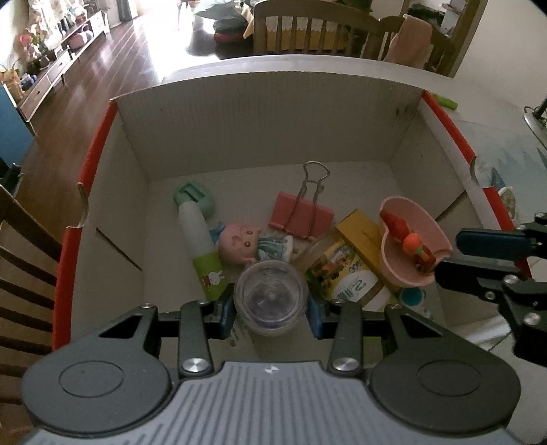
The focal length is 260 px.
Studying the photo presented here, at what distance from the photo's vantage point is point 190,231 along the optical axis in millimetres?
175

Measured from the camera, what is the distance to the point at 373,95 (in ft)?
0.63

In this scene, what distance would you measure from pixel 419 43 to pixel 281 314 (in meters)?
1.17

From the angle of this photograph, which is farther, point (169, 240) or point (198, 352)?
point (169, 240)

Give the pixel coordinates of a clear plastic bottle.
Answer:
[271,296]

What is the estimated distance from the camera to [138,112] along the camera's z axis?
17.1 cm

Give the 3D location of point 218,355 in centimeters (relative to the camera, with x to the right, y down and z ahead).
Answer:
(-3.8, 9.4, 17.1)

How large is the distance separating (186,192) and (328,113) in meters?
0.15

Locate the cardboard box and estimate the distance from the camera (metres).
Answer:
[267,113], 0.203 metres

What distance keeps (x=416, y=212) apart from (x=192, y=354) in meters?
0.19

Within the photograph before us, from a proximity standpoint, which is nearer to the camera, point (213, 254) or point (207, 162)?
point (213, 254)

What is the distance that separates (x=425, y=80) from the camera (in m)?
0.41

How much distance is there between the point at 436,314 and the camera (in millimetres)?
194

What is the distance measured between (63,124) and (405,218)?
2272 mm

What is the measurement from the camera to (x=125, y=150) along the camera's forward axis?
18.2cm

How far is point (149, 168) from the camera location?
0.23 meters

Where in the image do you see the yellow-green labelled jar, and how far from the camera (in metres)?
[342, 274], 0.166 metres

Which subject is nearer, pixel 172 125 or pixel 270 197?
pixel 172 125

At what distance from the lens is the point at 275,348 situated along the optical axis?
0.18 metres

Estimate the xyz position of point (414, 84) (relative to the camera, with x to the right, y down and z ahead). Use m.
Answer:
(0.283, -0.282, 0.388)
